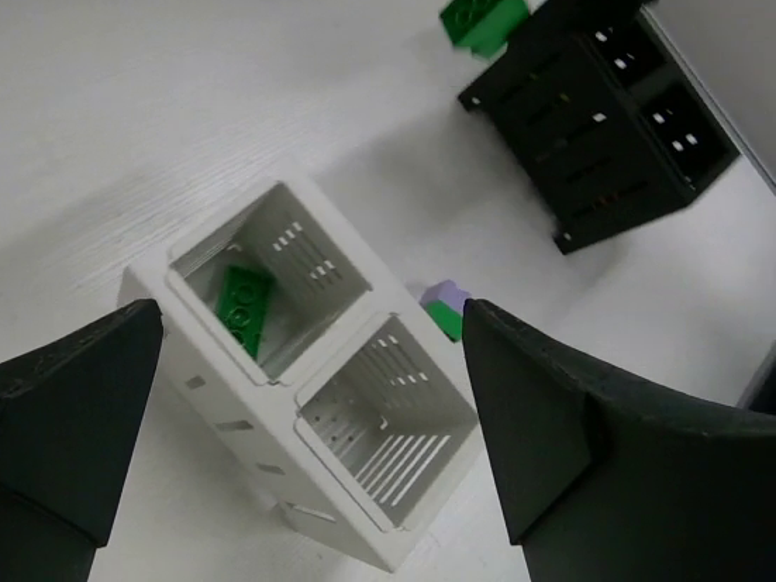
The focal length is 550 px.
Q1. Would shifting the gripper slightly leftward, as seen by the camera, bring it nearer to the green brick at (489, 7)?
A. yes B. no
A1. B

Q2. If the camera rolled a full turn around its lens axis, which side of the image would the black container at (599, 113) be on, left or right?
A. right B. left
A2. A

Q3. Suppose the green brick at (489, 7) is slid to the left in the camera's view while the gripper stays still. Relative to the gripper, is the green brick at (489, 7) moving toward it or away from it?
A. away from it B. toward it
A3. B

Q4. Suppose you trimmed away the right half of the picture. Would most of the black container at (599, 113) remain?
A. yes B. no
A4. B

